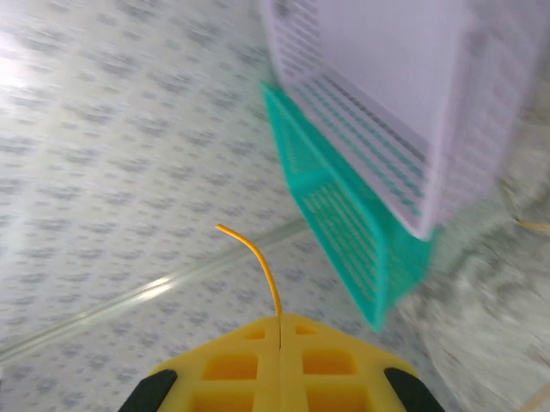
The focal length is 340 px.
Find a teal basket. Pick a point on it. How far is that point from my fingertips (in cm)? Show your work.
Where the fingertips would meet: pixel (279, 333), depth: about 9.3 cm
Teal basket: pixel (381, 261), depth: about 33.1 cm
Forward = object depth - fingertip depth = 33.1 - 9.3 = 23.8 cm
Right of the fingertips: about 10.3 cm
Down from the fingertips: about 1.9 cm
Distance = sqrt(forward^2 + right^2 + down^2) = sqrt(23.8^2 + 10.3^2 + 1.9^2) = 26.0 cm
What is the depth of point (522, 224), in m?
0.277
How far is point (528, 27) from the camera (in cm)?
18.1
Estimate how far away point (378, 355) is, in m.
0.068
